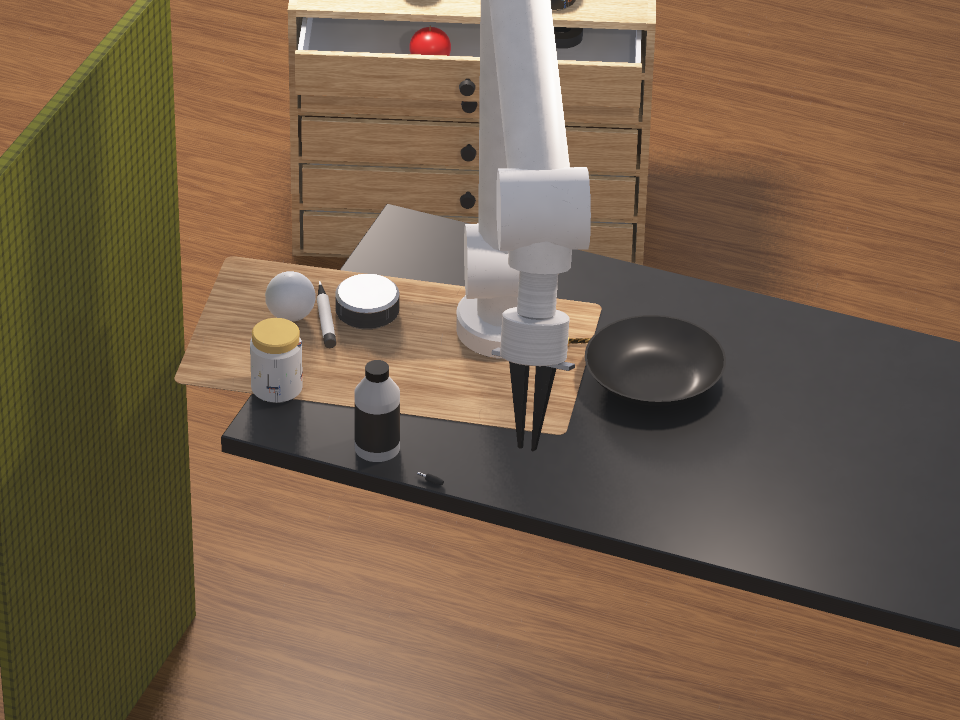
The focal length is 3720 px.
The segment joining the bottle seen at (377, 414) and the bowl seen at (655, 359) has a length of 0.42 metres.
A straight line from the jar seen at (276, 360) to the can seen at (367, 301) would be 0.21 metres long.
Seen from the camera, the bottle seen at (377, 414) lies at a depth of 4.66 metres.
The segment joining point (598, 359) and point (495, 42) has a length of 0.53 metres.
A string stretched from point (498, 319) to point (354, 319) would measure 0.19 metres.
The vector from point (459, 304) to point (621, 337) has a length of 0.22 metres.
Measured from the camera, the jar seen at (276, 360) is 4.75 metres away.
